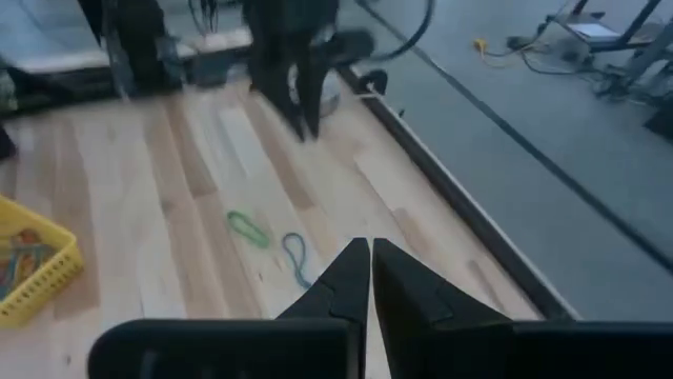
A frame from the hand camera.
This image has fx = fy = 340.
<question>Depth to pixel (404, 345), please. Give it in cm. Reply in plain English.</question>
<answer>That's 7.3 cm.</answer>
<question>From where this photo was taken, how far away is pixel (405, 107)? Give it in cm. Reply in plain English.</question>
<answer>I'd estimate 208.2 cm.</answer>
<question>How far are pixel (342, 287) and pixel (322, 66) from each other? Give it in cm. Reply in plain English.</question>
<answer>roughly 30.7 cm</answer>
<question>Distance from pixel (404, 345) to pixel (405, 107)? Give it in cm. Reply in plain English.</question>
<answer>Estimated: 211.8 cm.</answer>
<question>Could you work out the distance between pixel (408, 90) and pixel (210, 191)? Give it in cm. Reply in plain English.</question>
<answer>Roughly 191.9 cm in a straight line.</answer>
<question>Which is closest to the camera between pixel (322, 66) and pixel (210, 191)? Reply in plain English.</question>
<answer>Pixel (322, 66) is closer.</answer>
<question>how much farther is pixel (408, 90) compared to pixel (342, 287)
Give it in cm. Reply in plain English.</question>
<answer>About 212.8 cm further away.</answer>
